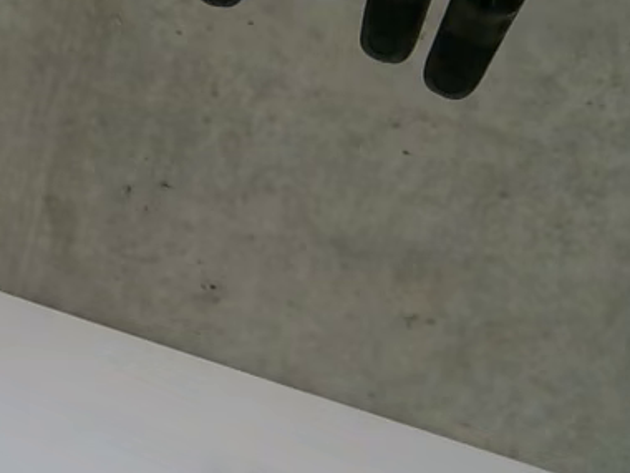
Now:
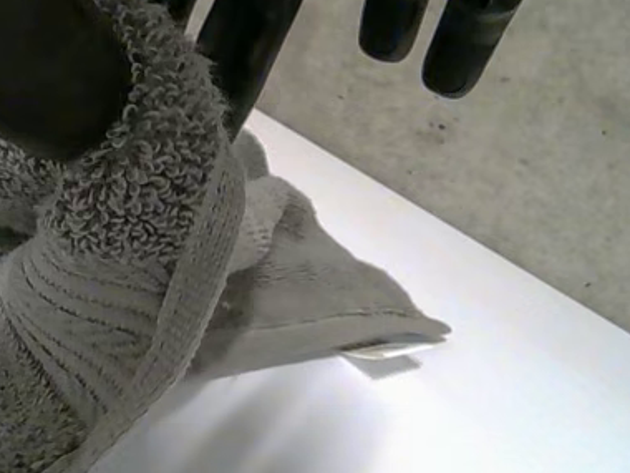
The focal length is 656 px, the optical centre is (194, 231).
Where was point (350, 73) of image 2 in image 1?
[120, 256]
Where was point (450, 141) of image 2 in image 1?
[223, 299]
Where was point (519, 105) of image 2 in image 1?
[271, 257]
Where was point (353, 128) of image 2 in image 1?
[137, 304]
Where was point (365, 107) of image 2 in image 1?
[142, 283]
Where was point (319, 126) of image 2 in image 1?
[105, 309]
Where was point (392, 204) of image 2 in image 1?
[189, 372]
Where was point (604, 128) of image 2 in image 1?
[342, 263]
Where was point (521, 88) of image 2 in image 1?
[268, 243]
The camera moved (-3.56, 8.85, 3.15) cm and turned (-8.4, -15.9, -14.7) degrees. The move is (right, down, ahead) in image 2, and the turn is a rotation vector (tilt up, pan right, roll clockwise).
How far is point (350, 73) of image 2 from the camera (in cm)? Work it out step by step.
Same point in image 1: (120, 256)
Lens distortion: small
Without the rotation = (120, 256) rotated by (8.4, 15.9, 14.7) degrees = (310, 164)
Shift in y = 164 - 73 = 91 px
Pixels from centre = 164 - 231 = -67 px
Depth = (focal length * move down - pixels from centre * move ahead) / shift = (656 * 8.85 - (-67) * 3.15) / 91 = (5805.6 - (-211.05)) / 91 = 6016.65 / 91 = 66.1 cm
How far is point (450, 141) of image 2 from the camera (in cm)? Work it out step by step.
Same point in image 1: (223, 299)
Lens distortion: small
Without the rotation = (223, 299) rotated by (8.4, 15.9, 14.7) degrees = (403, 233)
Shift in y = 233 - 141 = 92 px
Pixels from centre = 233 - 231 = 2 px
Depth = (focal length * move down - pixels from centre * move ahead) / shift = (656 * 8.85 - 2 * 3.15) / 92 = (5805.6 - 6.3) / 92 = 5799.3 / 92 = 63.0 cm
